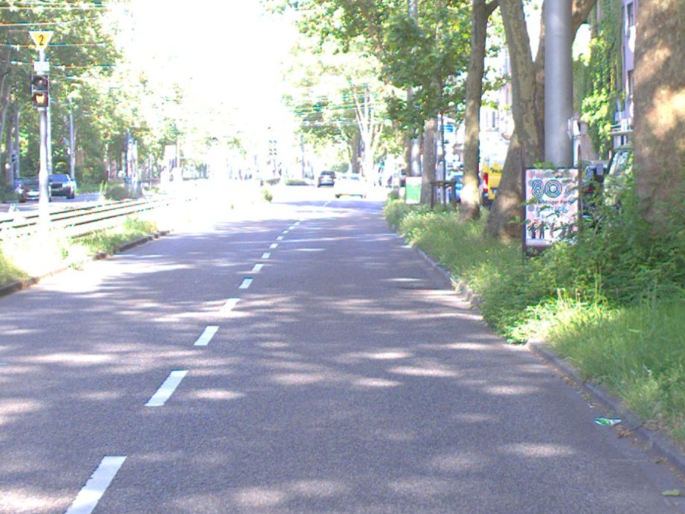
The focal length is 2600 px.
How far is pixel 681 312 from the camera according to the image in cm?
2049

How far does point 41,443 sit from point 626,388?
4.19 metres

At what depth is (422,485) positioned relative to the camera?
41.8 ft

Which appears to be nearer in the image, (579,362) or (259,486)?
(259,486)

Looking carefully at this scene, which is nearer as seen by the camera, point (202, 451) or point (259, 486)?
point (259, 486)

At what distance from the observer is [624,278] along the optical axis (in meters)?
22.8

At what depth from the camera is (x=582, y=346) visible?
66.5 ft

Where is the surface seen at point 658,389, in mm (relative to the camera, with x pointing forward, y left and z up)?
(15714, -1911, -793)

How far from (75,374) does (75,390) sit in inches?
53.8

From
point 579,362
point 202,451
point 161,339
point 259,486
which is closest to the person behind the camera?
point 259,486

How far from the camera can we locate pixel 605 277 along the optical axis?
2270 cm

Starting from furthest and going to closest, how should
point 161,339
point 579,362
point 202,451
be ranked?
point 161,339
point 579,362
point 202,451

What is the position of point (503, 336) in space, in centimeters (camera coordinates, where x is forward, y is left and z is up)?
(2435, -151, -74)

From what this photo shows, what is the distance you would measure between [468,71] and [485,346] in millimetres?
45860

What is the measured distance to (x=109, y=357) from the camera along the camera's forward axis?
21.6 meters

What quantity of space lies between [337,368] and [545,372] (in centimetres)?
167

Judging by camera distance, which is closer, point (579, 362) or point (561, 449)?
point (561, 449)

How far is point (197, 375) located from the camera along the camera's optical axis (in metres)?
19.6

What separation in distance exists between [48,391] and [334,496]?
20.5 ft

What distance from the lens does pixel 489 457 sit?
554 inches

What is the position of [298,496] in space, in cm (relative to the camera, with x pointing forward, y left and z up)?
(1234, 21, -113)

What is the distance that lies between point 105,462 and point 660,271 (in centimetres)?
980

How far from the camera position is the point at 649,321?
19.7 m
